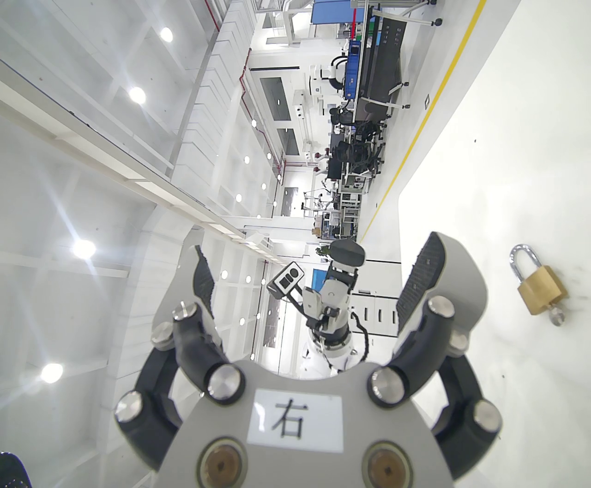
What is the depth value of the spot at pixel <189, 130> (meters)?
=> 4.24 metres
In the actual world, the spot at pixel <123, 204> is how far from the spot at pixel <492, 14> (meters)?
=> 4.94 metres
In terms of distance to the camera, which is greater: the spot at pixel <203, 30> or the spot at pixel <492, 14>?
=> The spot at pixel <203, 30>
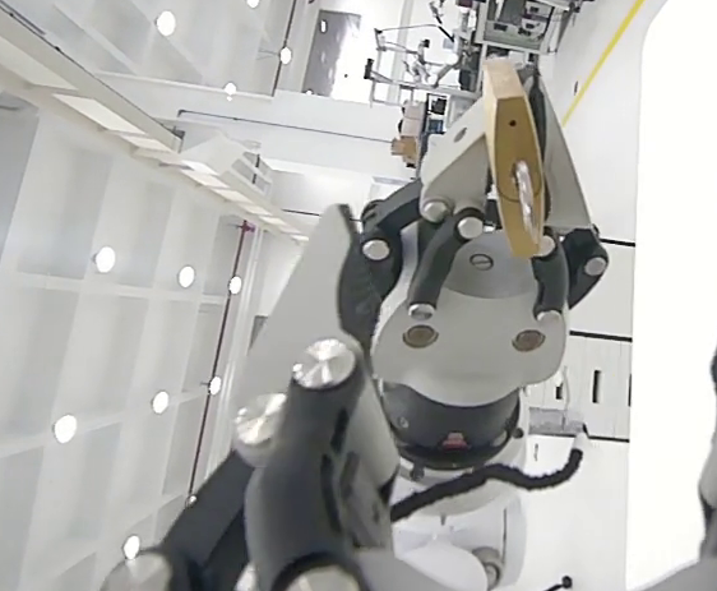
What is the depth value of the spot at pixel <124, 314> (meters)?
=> 6.72 metres
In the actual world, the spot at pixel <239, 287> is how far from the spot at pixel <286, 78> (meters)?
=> 2.61 metres
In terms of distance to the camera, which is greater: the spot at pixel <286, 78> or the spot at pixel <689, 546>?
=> The spot at pixel <286, 78>
